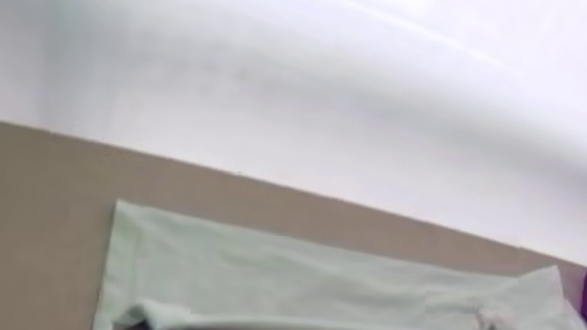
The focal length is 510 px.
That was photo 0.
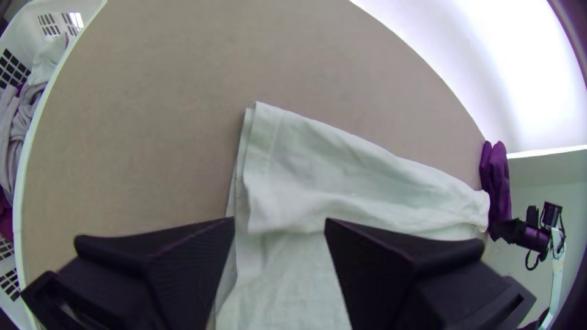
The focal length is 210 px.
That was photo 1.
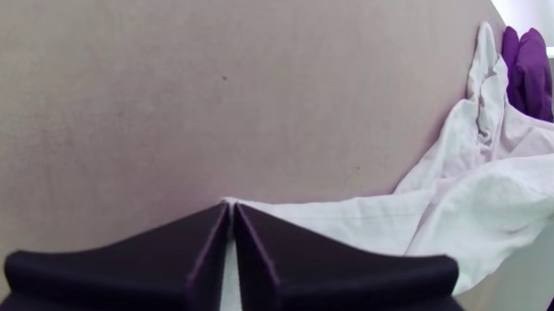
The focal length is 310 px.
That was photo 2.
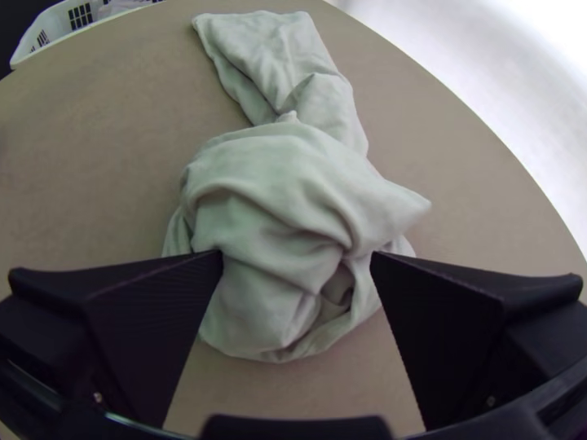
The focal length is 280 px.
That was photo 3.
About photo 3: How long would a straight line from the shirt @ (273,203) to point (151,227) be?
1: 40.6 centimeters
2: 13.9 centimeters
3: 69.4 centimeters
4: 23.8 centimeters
2
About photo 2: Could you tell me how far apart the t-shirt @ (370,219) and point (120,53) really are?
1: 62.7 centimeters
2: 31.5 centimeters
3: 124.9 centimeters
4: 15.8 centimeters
4
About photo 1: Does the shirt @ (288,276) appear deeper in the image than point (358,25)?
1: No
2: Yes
1
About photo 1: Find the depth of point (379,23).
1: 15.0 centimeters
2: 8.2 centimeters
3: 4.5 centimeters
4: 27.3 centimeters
4
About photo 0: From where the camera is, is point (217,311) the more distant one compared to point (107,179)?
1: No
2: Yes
1
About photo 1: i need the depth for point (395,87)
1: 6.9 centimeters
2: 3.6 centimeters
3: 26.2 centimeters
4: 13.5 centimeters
3
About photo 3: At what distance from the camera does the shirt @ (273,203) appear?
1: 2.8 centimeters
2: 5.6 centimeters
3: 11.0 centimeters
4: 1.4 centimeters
3
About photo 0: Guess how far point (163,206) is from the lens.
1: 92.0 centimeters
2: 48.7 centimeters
2
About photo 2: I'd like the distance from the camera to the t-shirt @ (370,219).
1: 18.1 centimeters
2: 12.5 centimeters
1
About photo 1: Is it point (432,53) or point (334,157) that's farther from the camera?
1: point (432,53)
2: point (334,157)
1
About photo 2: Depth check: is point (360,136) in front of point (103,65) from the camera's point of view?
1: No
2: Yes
1
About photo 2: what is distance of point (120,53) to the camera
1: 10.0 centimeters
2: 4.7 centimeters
1
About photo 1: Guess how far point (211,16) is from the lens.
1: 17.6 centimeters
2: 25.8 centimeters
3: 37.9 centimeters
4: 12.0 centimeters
1
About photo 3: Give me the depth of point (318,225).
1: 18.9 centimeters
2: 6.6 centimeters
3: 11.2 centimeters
3
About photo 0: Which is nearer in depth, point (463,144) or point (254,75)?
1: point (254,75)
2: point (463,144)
1
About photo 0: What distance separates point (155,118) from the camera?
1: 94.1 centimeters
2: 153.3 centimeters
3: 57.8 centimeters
3
